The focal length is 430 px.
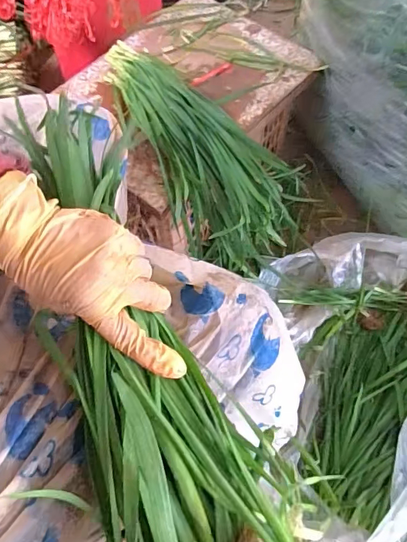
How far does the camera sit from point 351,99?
712 mm

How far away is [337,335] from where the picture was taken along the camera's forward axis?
804mm

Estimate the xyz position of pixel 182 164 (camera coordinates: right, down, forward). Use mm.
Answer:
(-32, -159, 642)

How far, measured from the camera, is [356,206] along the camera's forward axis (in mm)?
908

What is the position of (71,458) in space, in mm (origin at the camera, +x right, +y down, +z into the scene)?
(-94, 134, 305)

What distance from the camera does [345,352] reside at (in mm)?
784

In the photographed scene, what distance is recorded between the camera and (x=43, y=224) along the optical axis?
0.999 feet

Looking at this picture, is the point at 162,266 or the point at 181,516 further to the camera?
the point at 162,266

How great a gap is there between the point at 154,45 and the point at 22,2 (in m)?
0.221

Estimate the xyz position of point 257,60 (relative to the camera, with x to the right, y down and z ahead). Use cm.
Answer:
(9.3, -36.5, 74.1)

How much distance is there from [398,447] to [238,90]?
2.071 feet

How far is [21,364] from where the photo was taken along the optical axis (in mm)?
339

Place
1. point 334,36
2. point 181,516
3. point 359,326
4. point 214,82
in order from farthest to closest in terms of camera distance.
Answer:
point 359,326, point 214,82, point 334,36, point 181,516

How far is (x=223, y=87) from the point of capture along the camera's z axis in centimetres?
72.3

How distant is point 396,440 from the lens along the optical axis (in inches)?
26.57

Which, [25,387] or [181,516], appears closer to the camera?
[181,516]

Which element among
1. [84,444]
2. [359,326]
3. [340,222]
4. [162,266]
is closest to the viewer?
[84,444]

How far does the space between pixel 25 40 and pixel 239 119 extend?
577 millimetres

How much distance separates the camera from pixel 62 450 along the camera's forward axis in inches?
11.98

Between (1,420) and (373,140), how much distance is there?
684 mm

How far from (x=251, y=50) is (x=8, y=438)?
0.714 meters

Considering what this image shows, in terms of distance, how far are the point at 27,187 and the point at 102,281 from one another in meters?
0.090
